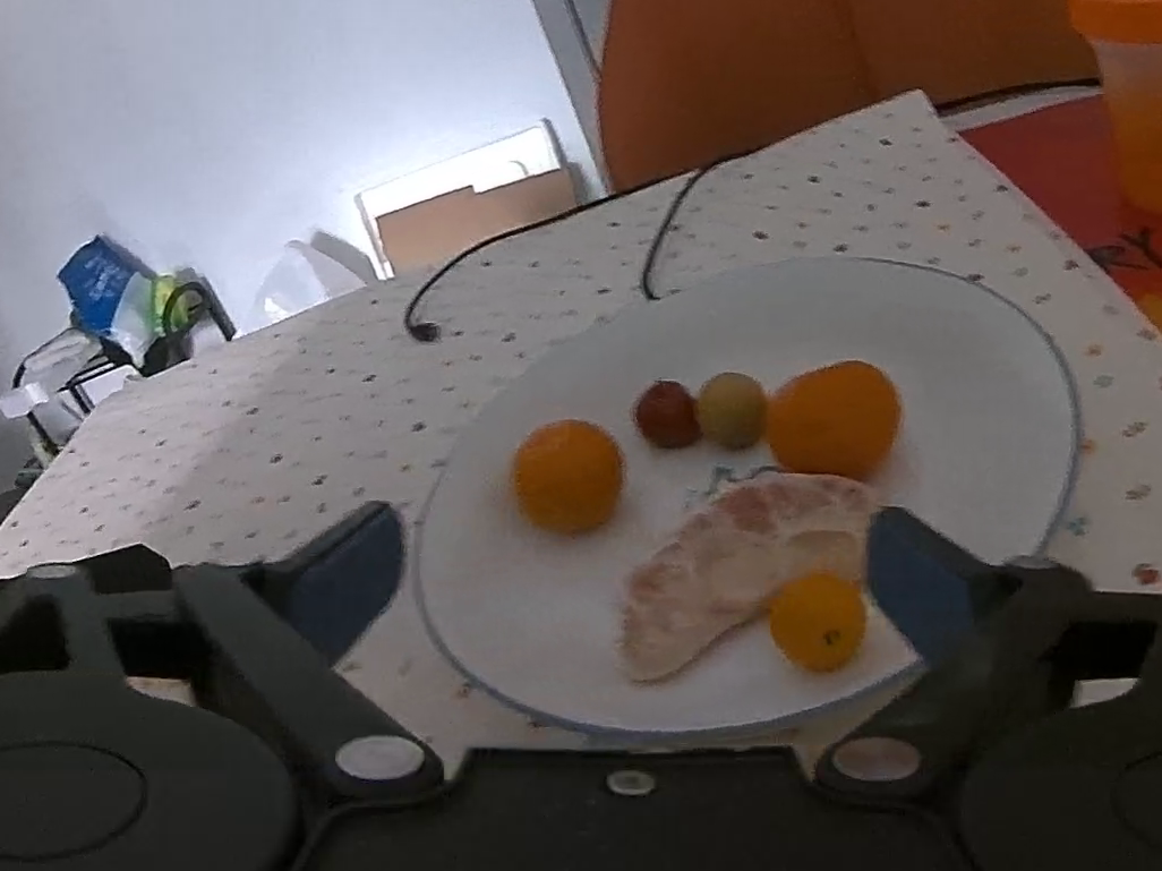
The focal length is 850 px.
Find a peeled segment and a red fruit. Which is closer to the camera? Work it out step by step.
Peeled segment: pixel (744, 574), depth ≈ 22.9 cm
Red fruit: pixel (667, 413), depth ≈ 30.6 cm
Compare the depths: 22.9 < 30.6
Closer: peeled segment
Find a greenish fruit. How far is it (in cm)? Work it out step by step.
Pixel: (729, 408)
Edges: (732, 372), (732, 450)
Span in pixels = 450 − 372 = 78 px
Physical span ≈ 2.8 cm
Distance from the camera = focal length × physical span / span in pixels = 850 × 2.8 / 78 = 30.5 cm
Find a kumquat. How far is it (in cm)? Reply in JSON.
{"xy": [818, 620], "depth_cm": 20.3}
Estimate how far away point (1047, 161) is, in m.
0.422
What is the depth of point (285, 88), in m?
1.711
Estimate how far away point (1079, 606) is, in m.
0.077
